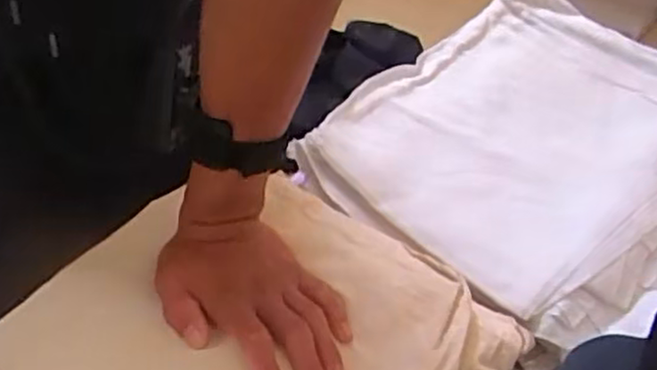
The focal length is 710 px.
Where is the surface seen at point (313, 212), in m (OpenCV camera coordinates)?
(-0.011, 0.022, 0.569)

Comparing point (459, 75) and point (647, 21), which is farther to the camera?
point (647, 21)

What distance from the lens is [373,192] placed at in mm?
600

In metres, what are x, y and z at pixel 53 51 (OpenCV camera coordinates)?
(-0.203, -0.098, 0.560)

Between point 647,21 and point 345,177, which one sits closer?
point 345,177

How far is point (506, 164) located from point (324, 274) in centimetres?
22.7

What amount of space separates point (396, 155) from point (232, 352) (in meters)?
0.258

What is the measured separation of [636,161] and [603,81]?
0.117 m

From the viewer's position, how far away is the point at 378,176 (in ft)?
2.007

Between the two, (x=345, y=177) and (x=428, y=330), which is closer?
(x=428, y=330)

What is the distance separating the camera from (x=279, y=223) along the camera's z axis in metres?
0.564

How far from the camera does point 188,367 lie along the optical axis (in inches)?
17.30

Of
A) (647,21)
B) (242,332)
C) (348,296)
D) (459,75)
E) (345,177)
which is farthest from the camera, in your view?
(647,21)

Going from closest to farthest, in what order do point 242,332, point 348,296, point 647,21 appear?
point 242,332
point 348,296
point 647,21

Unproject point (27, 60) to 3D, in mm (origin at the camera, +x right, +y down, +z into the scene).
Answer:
(-220, -90, 553)

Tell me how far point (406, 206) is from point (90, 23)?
0.282 metres

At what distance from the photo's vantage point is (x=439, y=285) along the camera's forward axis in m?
0.494

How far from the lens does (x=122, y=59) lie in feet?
1.926

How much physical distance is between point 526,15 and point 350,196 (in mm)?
342

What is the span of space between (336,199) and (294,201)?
4.5 centimetres

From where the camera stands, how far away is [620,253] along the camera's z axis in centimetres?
56.4

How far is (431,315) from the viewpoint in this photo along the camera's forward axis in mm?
475

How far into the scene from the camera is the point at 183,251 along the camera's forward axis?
1.601 feet
